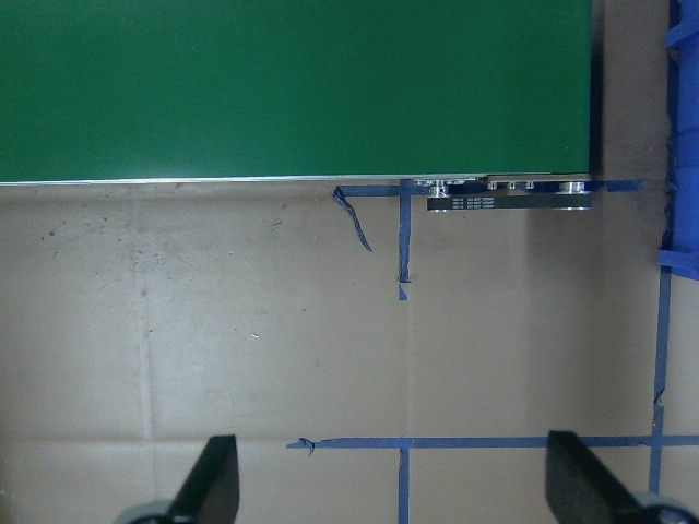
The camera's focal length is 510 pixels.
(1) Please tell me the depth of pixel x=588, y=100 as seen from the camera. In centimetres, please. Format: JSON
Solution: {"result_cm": 38.2}
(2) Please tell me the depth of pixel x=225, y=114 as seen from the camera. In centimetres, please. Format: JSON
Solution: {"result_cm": 39.0}
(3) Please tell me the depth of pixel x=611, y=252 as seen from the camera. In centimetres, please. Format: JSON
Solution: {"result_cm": 46.1}
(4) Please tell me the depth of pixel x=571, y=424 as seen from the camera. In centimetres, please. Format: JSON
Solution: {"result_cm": 47.8}
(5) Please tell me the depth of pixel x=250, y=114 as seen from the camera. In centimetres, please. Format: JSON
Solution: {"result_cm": 38.9}
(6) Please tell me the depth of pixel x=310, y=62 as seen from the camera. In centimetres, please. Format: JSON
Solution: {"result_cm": 38.5}
